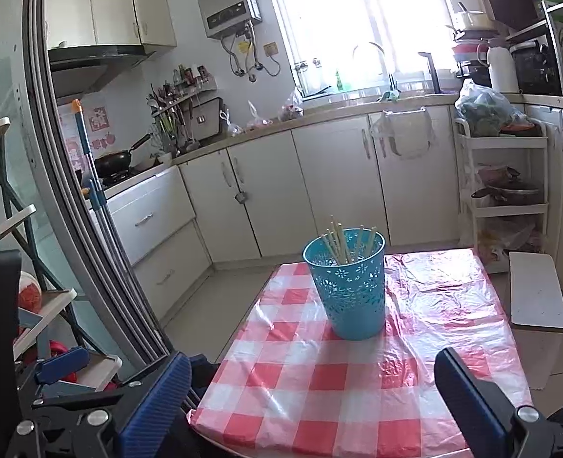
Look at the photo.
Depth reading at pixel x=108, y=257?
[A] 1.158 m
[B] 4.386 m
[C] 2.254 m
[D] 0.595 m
[D] 0.595 m
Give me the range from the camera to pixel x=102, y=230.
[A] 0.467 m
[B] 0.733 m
[B] 0.733 m
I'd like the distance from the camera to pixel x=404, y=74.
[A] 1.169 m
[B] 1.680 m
[B] 1.680 m
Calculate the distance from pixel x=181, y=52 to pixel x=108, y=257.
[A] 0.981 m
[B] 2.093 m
[B] 2.093 m
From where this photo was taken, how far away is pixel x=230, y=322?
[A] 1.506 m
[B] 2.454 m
[A] 1.506 m
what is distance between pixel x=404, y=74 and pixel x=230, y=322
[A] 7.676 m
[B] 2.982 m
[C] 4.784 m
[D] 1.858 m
[D] 1.858 m
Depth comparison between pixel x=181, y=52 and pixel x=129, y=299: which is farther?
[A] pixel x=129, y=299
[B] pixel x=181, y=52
[B] pixel x=181, y=52
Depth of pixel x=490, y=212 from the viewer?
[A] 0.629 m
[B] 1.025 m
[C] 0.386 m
[B] 1.025 m
